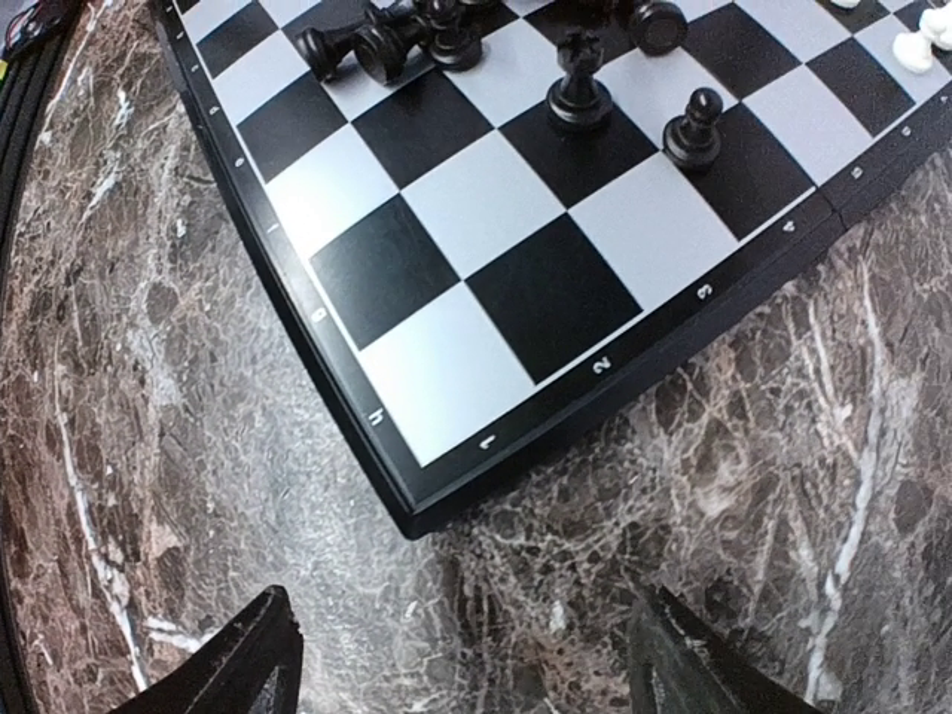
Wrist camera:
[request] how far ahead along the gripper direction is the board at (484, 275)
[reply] 5.7 cm
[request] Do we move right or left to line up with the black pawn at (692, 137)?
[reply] right
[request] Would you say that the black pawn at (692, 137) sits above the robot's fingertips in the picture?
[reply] yes
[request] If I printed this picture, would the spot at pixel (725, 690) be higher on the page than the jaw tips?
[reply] no
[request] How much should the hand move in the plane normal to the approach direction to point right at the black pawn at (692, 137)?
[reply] right: 5.7 cm, then up: 8.9 cm
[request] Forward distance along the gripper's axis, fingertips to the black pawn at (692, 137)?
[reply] 6.2 cm
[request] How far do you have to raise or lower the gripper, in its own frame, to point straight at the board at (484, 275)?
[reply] up: 5.2 cm
